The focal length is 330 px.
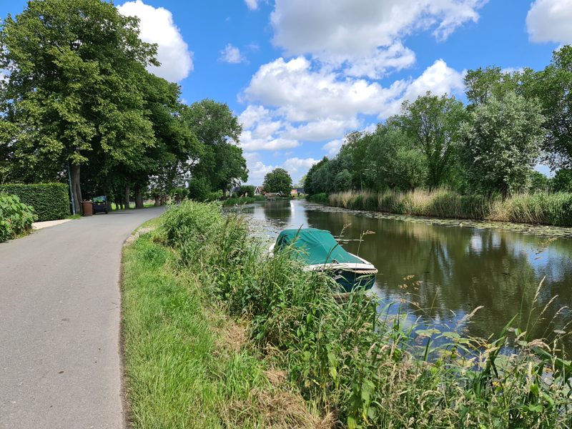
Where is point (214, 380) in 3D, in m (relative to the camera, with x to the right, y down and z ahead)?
(-0.74, 1.70, 3.41)

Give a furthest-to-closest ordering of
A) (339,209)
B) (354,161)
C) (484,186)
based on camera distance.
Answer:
(354,161), (339,209), (484,186)

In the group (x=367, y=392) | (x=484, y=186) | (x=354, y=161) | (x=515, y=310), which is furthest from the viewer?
(x=354, y=161)

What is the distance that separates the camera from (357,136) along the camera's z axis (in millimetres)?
57281

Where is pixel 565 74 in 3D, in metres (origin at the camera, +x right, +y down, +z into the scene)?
(22.80, -11.44, 27.02)

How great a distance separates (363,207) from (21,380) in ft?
123

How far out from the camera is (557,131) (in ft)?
95.3

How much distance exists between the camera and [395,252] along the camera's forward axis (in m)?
13.2

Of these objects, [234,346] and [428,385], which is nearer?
[428,385]

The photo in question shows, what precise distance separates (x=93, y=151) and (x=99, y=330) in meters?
25.7

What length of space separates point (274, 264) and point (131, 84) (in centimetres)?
2538

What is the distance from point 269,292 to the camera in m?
5.22

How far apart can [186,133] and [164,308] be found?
32654mm

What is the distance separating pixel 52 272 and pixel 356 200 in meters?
36.7

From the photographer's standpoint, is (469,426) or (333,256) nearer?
(469,426)

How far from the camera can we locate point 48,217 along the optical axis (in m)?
18.7

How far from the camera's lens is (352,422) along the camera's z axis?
8.87 ft

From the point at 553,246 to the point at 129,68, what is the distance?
29476 mm

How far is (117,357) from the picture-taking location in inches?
143

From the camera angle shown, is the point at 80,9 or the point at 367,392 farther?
the point at 80,9

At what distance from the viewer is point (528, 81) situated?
99.9 ft

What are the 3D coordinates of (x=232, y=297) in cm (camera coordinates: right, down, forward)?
(-91, 140, 557)

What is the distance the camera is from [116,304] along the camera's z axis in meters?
5.20
